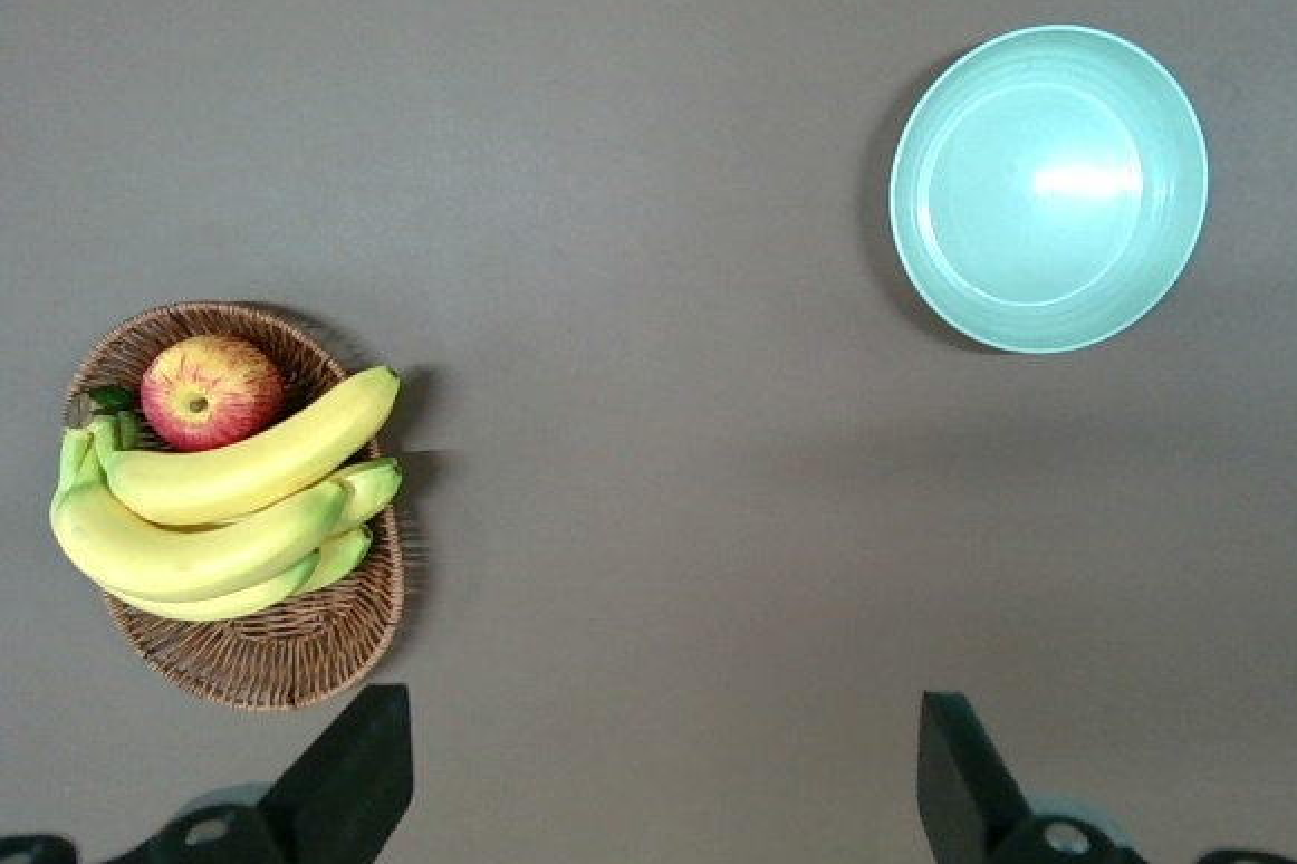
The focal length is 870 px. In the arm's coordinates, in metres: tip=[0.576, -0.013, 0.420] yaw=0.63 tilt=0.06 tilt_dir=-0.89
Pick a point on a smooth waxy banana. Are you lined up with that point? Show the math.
Smooth waxy banana: at (246, 476)
Spot straight below the gripper: (704, 415)
Offset right in the image ≈ -0.264 m
Offset up in the image ≈ -0.017 m
Image right, in the arm's axes = (cos(yaw), sin(yaw)) = (cos(0.63), sin(0.63)) = (0.808, 0.589)
Image up, in the arm's axes = (-sin(yaw), cos(yaw)) = (-0.589, 0.808)
Move = offset right · image right + offset up · image up = -0.264 · (0.808, 0.589) + (-0.017) · (-0.589, 0.808) = (-0.203, -0.169) m
Goal = tip + move = (0.576, -0.013) + (-0.203, -0.169) = (0.373, -0.182) m
Distance to move = √((-0.203)² + (-0.169)²) = 0.264 m
Lined up (within 0.02 m)? 0.264 ≥ 0.02, so no
